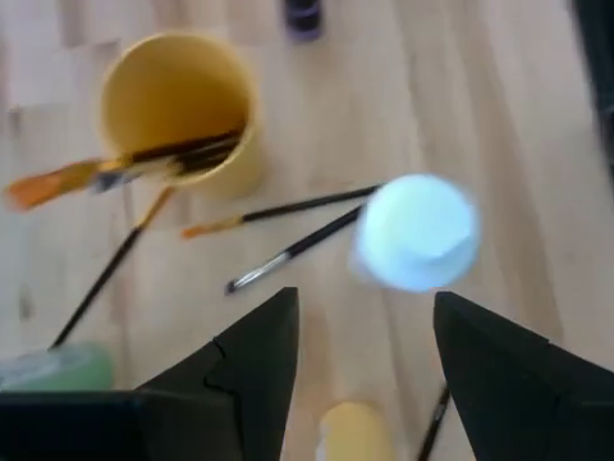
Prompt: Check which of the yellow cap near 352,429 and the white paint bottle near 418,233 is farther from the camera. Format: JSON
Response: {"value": "yellow cap"}

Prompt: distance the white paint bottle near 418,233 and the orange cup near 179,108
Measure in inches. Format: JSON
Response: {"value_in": 7.0}

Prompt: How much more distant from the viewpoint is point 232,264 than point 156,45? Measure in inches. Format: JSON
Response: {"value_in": 3.4}

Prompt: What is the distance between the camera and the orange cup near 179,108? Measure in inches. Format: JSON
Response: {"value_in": 10.4}

